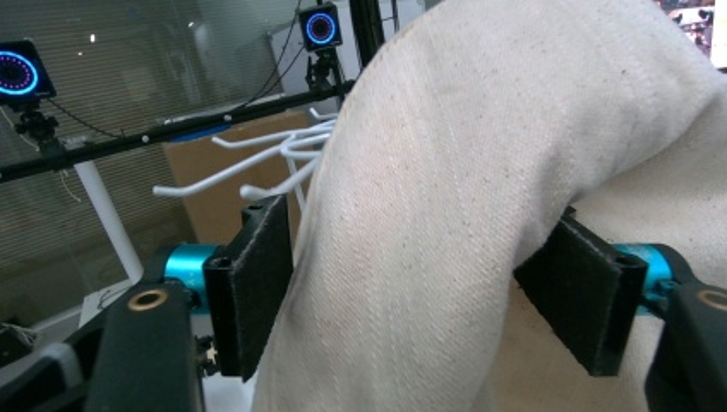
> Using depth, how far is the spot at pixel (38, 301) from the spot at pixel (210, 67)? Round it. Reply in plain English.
The vector from the spot at pixel (38, 301) to the spot at pixel (210, 67) has a length of 1.8 m.
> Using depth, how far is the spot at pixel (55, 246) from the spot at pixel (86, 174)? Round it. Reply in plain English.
The vector from the spot at pixel (55, 246) to the spot at pixel (86, 174) has a length of 0.7 m.
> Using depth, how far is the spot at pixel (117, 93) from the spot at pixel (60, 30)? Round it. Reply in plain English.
The vector from the spot at pixel (117, 93) to the spot at pixel (60, 30) has a length of 0.4 m.
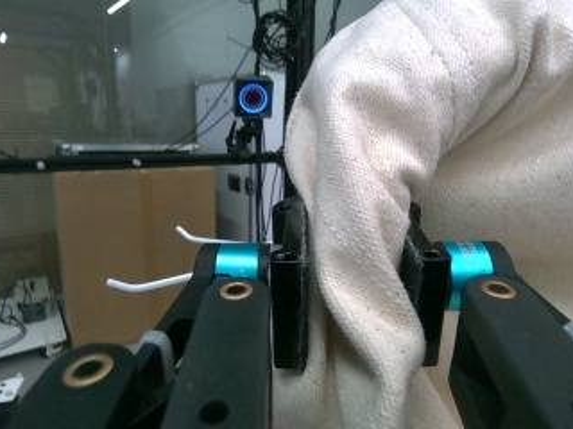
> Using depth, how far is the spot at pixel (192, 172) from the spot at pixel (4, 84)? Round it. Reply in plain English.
The vector from the spot at pixel (192, 172) to the spot at pixel (4, 84) has a length of 1.2 m.
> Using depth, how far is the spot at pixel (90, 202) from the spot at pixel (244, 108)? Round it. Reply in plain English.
The vector from the spot at pixel (90, 202) to the spot at pixel (244, 108) has a length of 1.0 m.
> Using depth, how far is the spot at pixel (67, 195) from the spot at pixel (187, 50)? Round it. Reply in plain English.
The vector from the spot at pixel (67, 195) to the spot at pixel (187, 50) has a length of 1.5 m.
